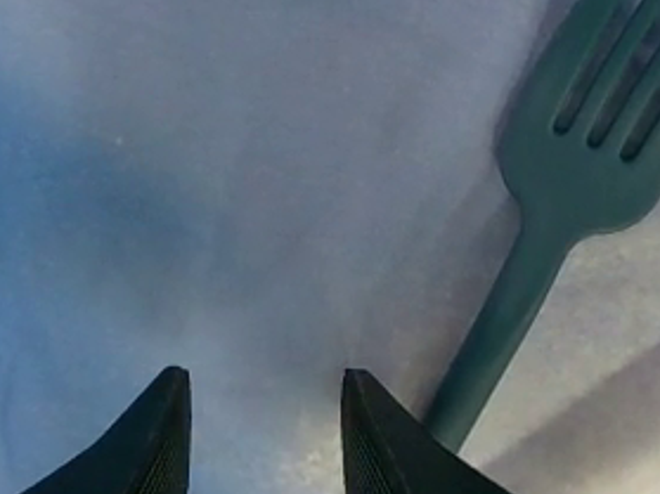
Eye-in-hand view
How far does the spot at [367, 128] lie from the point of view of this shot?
It's roughly 13.2cm from the lens.
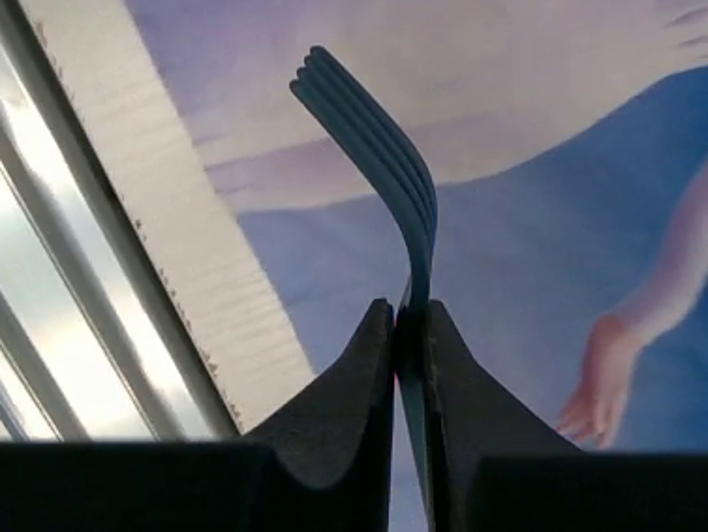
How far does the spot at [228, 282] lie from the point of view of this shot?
It's roughly 22.8cm from the lens.
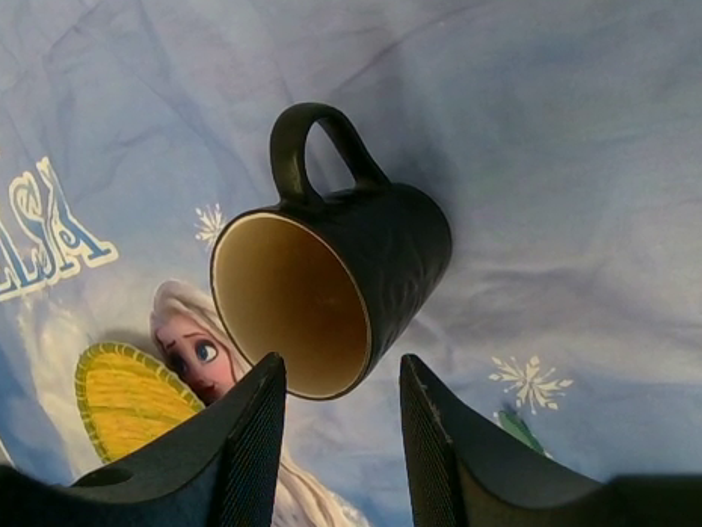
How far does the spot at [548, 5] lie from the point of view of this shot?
It's roughly 18.7cm from the lens.
